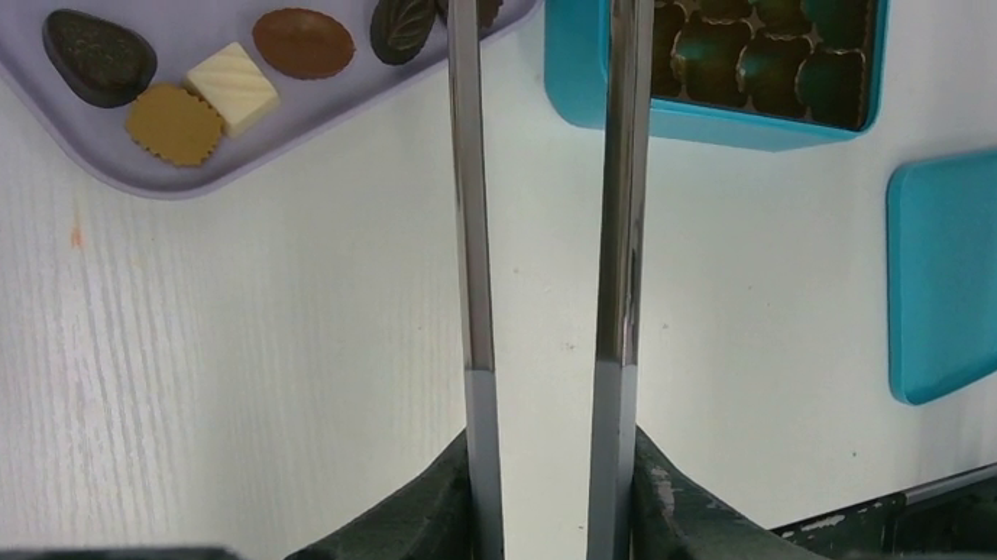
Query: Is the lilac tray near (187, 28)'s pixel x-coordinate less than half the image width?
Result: yes
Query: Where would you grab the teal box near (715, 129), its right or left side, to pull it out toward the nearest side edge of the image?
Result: right
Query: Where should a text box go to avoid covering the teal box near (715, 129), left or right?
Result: left
